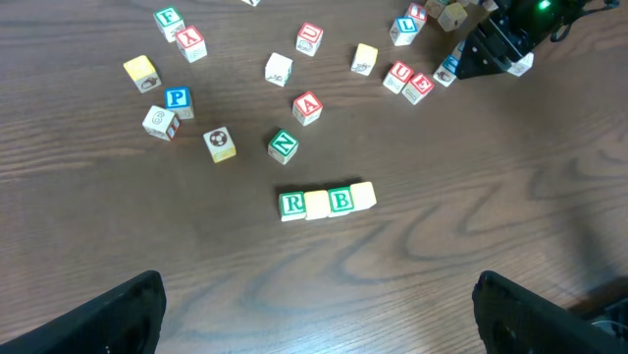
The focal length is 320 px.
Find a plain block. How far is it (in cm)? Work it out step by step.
Location: (219, 142)
Edges: (214, 129), (226, 158)
Size in the image = sqrt((226 - 214)**2 + (158 - 129)**2) = 31 px
Physical size ~ 4.0 cm
Distance from the camera = focal length * physical size / size in the image = 320 * 4.0 / 31 = 41.3 cm
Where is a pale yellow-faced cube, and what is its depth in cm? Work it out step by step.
Location: (317, 198)
Edges: (315, 191), (318, 218)
Size in the image = sqrt((318 - 315)**2 + (218 - 191)**2) = 27 px
Physical size ~ 3.4 cm
Distance from the camera = focal length * physical size / size in the image = 320 * 3.4 / 27 = 40.3 cm
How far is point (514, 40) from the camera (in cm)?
37.5
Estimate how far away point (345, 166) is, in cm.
45.1
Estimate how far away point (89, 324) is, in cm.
6.9
